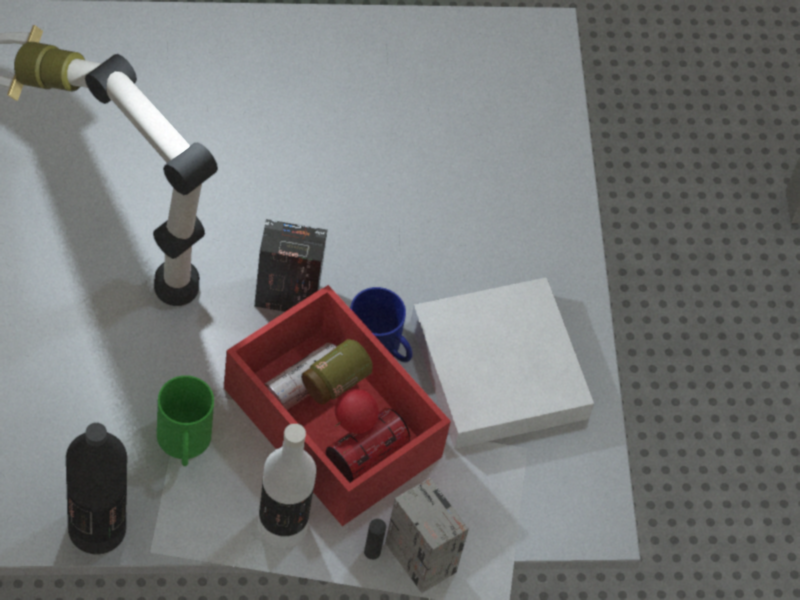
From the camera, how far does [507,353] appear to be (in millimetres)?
3943

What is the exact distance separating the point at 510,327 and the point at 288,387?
0.374 m

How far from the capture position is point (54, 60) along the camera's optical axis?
3.916 meters

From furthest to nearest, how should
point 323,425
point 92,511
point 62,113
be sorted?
1. point 62,113
2. point 323,425
3. point 92,511

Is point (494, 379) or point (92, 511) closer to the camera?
point (92, 511)

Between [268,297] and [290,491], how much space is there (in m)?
0.448

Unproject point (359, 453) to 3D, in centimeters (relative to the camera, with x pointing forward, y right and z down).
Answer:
(380.9, -6.2, 23.4)

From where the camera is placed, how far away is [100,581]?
4.688m

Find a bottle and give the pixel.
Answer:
(287, 491)

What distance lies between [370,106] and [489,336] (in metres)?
0.509

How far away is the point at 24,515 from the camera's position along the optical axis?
3773 mm

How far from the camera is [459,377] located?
12.834 feet

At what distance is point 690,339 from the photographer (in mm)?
5093

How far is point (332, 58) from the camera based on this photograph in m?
4.270

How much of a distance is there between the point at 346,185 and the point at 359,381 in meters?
0.445

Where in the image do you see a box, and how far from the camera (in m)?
(501,362), 3.933 m

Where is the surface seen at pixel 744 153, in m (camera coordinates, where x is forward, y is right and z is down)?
(5.347, 0.738, -0.314)

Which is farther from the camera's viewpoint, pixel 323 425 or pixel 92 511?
pixel 323 425

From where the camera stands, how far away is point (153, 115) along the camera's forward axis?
3770mm
